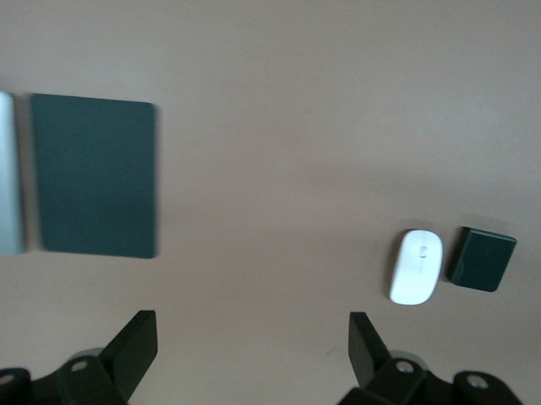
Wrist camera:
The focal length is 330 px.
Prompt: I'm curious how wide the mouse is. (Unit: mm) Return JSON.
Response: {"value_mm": 63}

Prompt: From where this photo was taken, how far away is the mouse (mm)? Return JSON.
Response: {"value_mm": 445}

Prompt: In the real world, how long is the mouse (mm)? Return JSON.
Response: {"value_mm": 110}

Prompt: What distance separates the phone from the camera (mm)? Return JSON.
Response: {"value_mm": 457}

